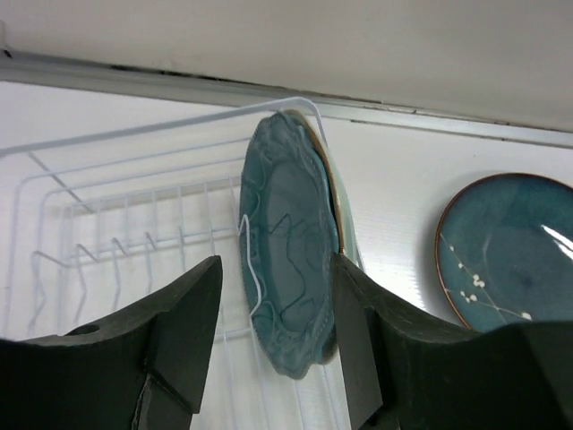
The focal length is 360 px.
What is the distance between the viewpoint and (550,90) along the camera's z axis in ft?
1.416

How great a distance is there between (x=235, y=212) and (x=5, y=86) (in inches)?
15.43

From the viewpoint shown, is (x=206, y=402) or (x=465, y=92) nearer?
(x=206, y=402)

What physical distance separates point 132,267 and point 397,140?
0.359 m

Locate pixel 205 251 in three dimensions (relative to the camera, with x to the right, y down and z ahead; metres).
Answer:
(-0.094, 0.038, 0.401)

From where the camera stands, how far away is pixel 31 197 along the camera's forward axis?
16.77 inches

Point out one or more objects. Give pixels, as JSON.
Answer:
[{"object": "teal scalloped plate", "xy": [290, 237]}]

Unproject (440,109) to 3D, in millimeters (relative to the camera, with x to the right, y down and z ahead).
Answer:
(212, -150, 489)

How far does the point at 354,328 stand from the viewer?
10.0cm

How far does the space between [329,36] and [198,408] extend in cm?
40.8

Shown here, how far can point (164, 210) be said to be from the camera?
42.0 cm

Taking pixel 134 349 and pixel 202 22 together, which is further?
pixel 202 22

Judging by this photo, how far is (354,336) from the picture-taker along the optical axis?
0.328 feet

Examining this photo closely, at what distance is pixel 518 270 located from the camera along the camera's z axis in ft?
1.247

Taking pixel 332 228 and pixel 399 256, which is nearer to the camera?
pixel 332 228

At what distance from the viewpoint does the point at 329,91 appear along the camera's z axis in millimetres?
486

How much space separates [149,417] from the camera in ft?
0.241

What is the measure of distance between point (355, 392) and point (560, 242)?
406 millimetres
